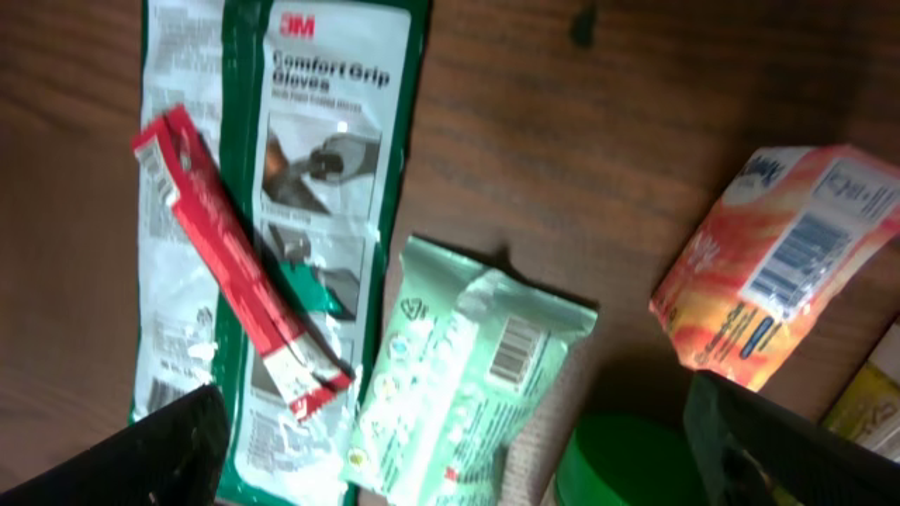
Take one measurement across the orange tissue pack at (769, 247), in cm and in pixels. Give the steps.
Actual span ≈ 4.6 cm
Opposite edges: (717, 202), (829, 300)
Span in pixels = √((829 - 717)² + (300 - 202)²) = 149 px
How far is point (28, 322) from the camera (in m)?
0.273
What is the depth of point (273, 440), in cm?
22.7
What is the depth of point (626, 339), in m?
0.192
